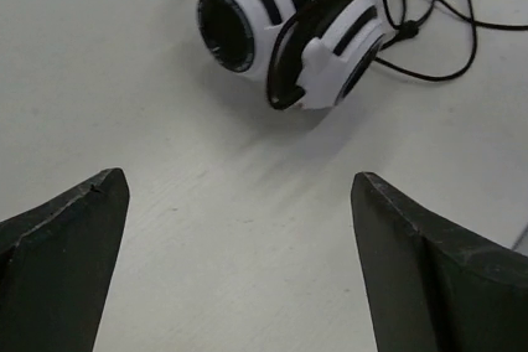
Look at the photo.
Operator: How far is the round earcups near (x=240, y=23) in front of your fingers, counting only the direction they point?
Robot: approximately 18.4 centimeters
Operator: Determine whether the gripper is lined up with the round earcups near (x=240, y=23) to a tolerance of 5 centimeters. Yes or no?
Robot: no
